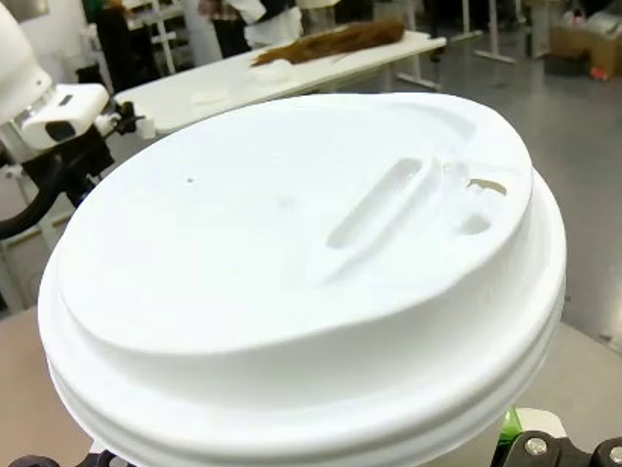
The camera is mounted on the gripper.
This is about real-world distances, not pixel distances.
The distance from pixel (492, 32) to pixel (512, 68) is 0.5 meters.
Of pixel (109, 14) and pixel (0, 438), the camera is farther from pixel (109, 14).
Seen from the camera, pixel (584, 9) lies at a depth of 3.8 meters.
